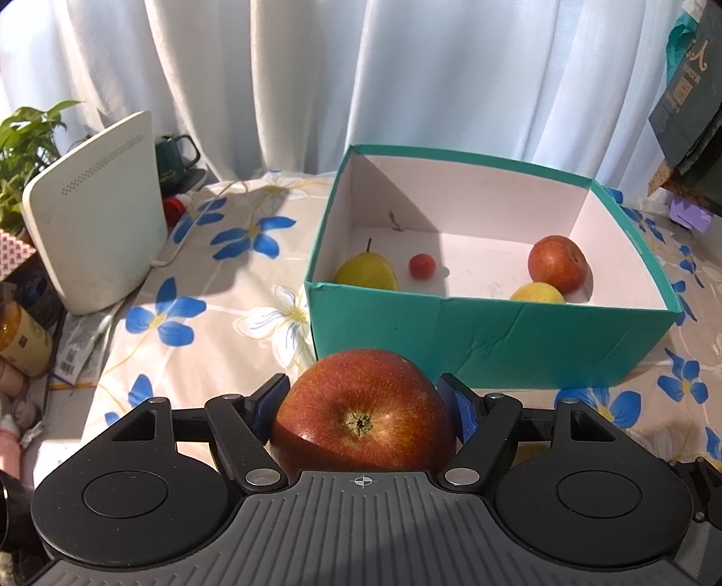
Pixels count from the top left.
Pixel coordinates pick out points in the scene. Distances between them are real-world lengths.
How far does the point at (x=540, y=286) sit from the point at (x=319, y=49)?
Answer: 41.0 centimeters.
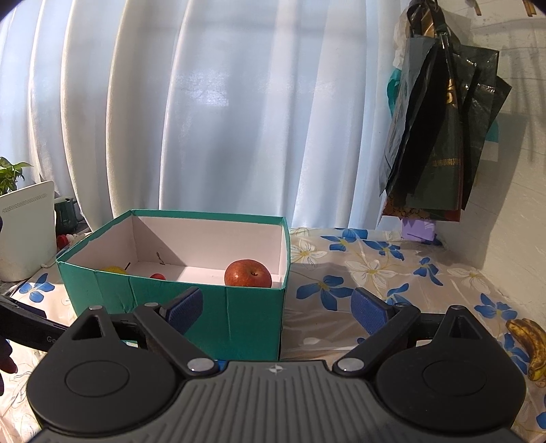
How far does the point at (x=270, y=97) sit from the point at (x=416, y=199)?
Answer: 38.7 centimeters.
